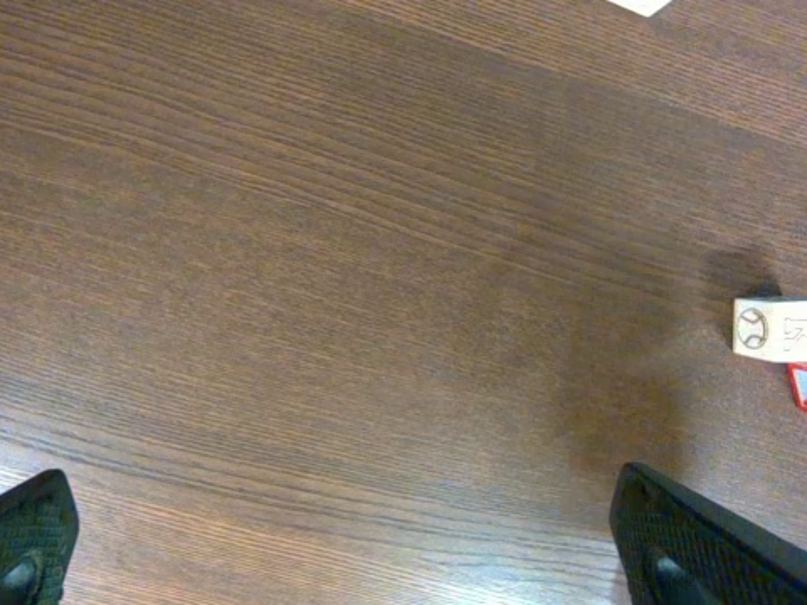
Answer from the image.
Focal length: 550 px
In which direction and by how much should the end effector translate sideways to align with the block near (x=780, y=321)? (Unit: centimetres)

right 22 cm

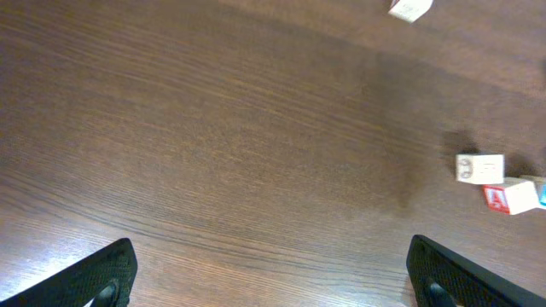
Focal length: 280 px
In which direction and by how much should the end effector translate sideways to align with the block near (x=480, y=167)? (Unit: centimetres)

right 22 cm

